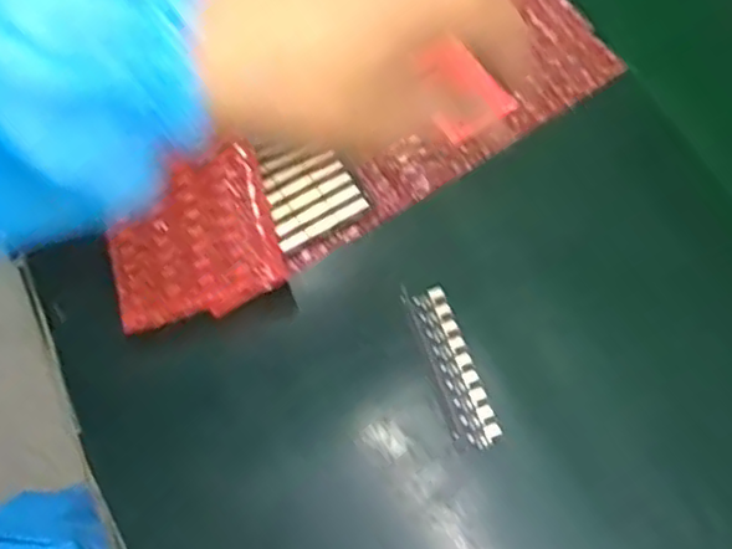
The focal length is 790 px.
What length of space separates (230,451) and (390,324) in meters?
0.16

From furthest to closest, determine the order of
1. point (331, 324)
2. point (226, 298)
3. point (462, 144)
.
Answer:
point (331, 324)
point (462, 144)
point (226, 298)

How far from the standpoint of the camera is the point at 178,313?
0.42m

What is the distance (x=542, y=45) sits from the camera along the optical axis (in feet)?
1.62

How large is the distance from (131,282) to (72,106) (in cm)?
23.9

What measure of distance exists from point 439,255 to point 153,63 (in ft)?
1.51

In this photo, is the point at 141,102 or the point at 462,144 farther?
the point at 462,144

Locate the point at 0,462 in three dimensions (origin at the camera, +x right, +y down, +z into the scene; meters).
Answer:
(-0.468, 0.241, 0.991)

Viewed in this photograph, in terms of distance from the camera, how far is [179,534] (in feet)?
1.82

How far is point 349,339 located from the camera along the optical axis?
625 mm

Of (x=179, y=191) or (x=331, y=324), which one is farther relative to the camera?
(x=331, y=324)

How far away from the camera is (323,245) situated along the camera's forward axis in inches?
17.84

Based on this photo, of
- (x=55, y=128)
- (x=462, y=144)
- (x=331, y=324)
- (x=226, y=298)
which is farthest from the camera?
(x=331, y=324)

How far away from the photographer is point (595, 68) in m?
0.49

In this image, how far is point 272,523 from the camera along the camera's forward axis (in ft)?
1.78

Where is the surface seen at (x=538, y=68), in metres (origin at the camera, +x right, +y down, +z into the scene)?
(0.105, -0.125, 0.487)

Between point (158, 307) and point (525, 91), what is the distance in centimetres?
25.1

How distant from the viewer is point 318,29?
211mm

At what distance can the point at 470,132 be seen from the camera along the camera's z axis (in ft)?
1.55

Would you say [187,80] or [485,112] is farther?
[485,112]

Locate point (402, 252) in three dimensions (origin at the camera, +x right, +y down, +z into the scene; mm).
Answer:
(30, -18, 661)

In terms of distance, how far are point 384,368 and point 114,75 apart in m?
0.43
